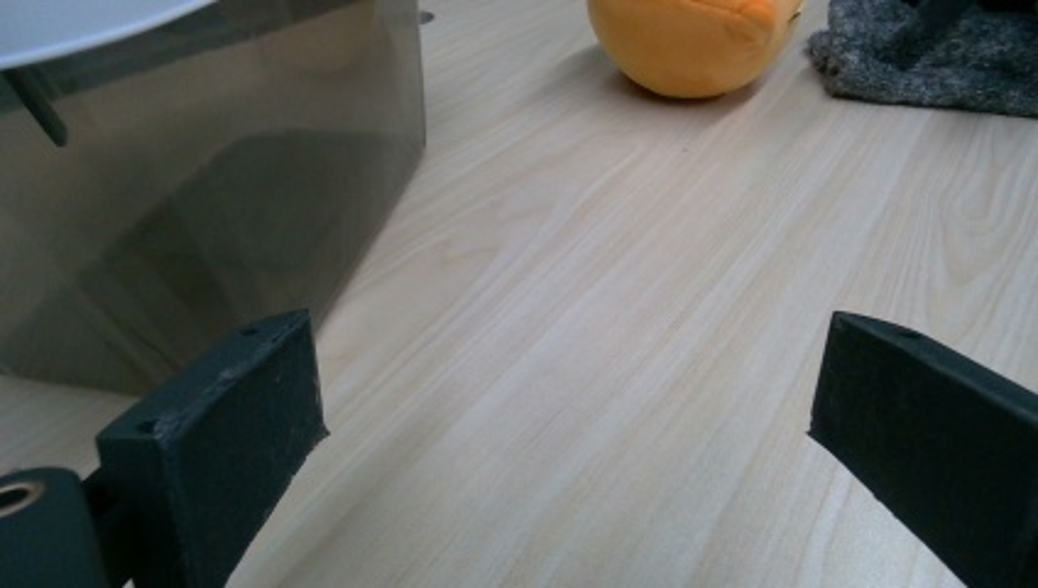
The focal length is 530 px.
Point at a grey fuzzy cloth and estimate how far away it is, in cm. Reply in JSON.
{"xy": [931, 57], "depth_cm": 31.5}
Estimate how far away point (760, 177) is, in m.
0.274
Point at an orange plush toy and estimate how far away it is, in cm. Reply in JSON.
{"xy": [684, 42], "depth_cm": 29.2}
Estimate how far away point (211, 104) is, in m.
0.132
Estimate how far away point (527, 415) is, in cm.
17.8
